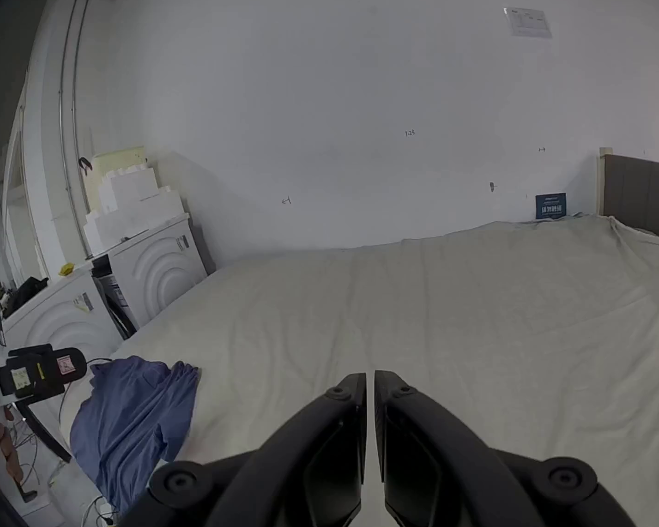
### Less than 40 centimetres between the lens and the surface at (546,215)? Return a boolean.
false

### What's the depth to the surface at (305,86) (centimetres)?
about 103.8 centimetres

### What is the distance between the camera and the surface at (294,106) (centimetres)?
about 109.2 centimetres

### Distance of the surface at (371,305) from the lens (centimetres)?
about 68.3 centimetres

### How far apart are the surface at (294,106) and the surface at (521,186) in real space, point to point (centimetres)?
about 111.7 centimetres

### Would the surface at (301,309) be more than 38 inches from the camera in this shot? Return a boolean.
false

